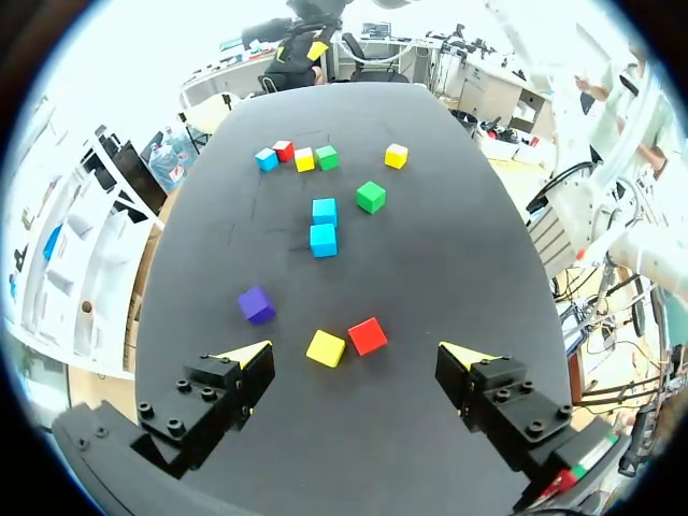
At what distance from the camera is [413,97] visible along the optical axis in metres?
0.54

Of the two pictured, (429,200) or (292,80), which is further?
(292,80)

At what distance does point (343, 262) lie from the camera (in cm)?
28.9

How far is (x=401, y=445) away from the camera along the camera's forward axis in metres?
0.18

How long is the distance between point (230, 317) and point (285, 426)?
0.15 m

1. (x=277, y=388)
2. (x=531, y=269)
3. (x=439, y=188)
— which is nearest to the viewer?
(x=277, y=388)

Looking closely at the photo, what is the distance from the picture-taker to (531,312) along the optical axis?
9.63 inches

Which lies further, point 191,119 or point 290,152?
point 191,119

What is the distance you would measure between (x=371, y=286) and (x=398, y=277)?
0.117ft

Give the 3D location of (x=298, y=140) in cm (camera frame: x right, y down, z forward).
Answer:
(-12.0, -26.3, 42.5)

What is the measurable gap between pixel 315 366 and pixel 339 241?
0.16m

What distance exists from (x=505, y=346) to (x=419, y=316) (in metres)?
0.13

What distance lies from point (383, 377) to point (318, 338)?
3.30 inches

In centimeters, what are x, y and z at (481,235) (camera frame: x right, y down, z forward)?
(19.2, -4.1, 30.4)

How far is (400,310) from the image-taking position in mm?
258

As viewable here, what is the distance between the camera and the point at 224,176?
384 millimetres

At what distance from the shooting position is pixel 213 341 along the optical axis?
0.790 feet

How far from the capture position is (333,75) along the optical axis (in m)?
1.85

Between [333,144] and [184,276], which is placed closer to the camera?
[184,276]

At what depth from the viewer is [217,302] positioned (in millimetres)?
266

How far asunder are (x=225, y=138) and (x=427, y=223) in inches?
21.62

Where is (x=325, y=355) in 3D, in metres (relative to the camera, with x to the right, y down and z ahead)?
(-0.029, 0.091, 0.209)

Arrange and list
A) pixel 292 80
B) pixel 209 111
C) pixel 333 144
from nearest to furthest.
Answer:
pixel 333 144, pixel 209 111, pixel 292 80
